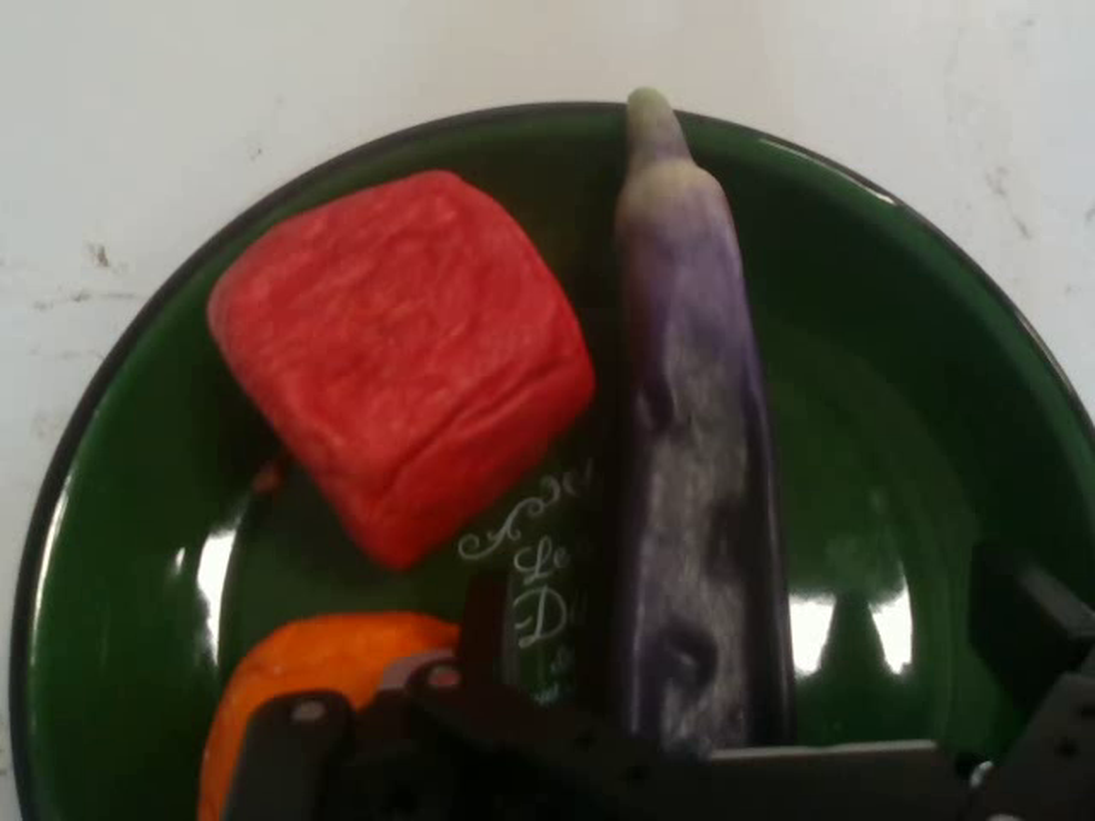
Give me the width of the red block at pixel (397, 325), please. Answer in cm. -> 5.7cm
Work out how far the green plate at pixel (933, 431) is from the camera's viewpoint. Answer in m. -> 0.228m
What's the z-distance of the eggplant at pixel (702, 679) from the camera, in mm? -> 192mm
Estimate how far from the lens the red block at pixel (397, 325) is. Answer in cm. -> 18.6cm
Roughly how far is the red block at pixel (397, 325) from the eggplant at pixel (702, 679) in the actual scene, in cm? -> 8.6cm
